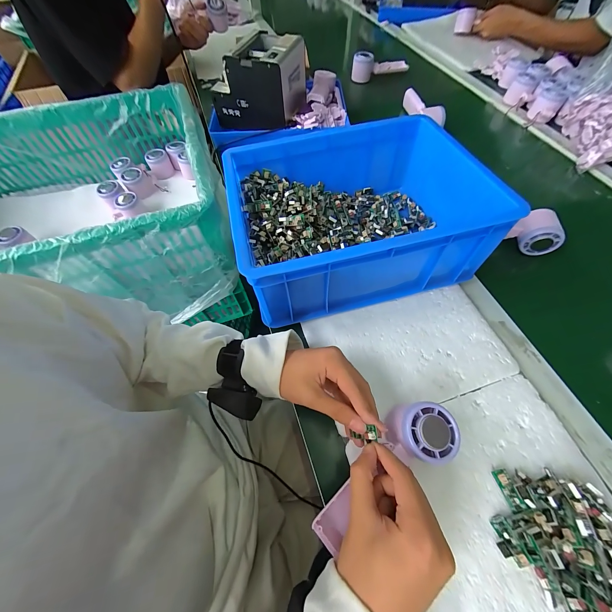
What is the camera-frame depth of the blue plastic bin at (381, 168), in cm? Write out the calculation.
Edge pixels: (238, 269), (529, 206)
True size across the line of sight ≈ 45.1 cm
Size in the image = √((529 - 238)² + (269 - 206)²) = 298 px
Focal length ≈ 260 px
Distance = focal length × true size / size in the image = 260 × 45.1 / 298 = 39.3 cm
